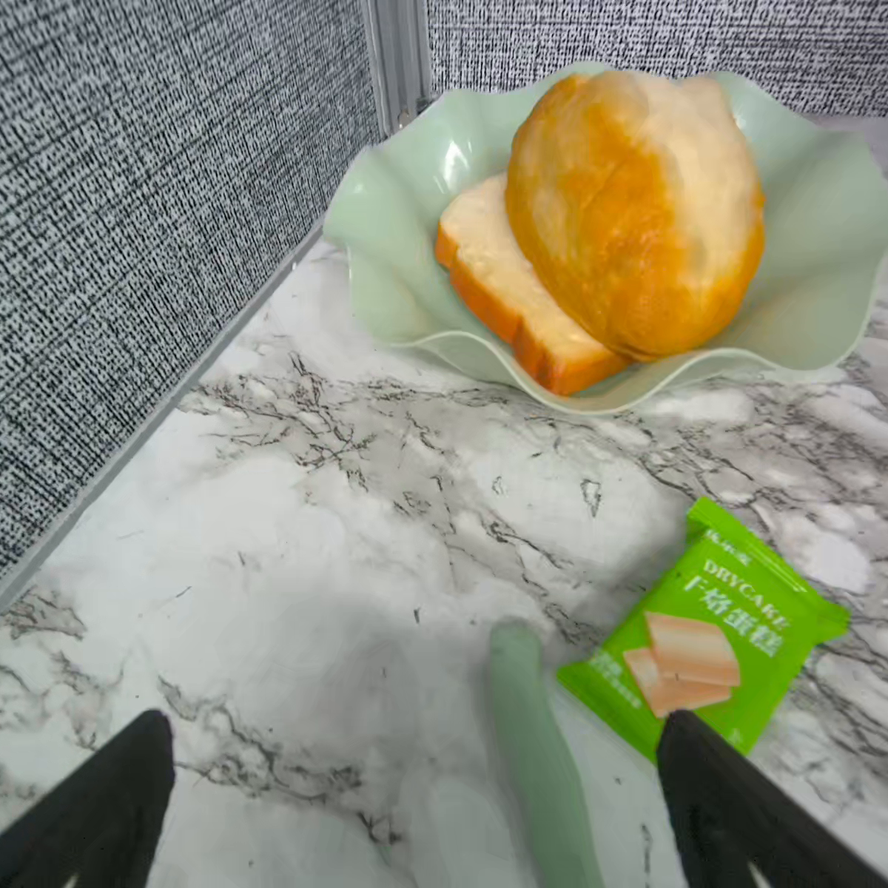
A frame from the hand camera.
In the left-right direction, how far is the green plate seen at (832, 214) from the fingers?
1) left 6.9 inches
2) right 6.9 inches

2) right 6.9 inches

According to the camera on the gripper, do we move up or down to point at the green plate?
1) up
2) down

1) up

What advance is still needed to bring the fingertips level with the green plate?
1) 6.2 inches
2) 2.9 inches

1) 6.2 inches

